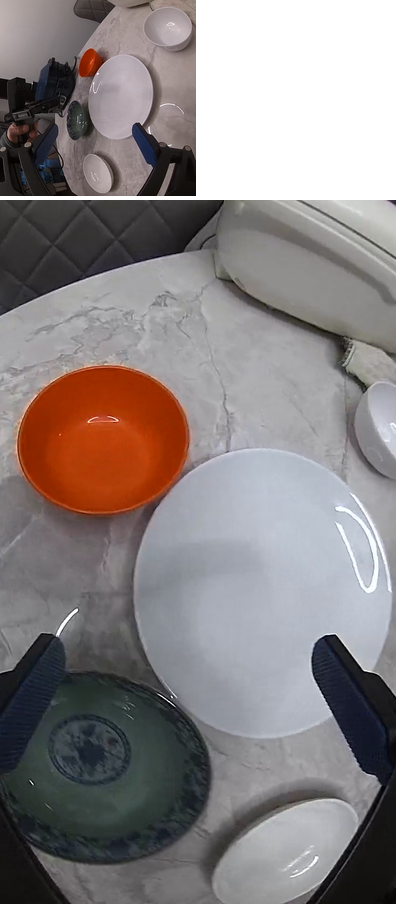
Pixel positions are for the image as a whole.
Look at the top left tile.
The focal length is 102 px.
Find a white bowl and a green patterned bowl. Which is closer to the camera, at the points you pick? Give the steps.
White bowl: pixel (167, 28), depth ~ 15.9 cm
Green patterned bowl: pixel (77, 119), depth ~ 43.3 cm
Depths: 15.9 < 43.3
Answer: white bowl
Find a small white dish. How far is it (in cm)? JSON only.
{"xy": [97, 172], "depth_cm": 29.5}
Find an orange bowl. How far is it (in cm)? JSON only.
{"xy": [88, 65], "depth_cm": 41.9}
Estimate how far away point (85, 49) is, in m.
0.511
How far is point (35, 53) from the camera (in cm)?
85.6
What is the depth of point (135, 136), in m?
0.105
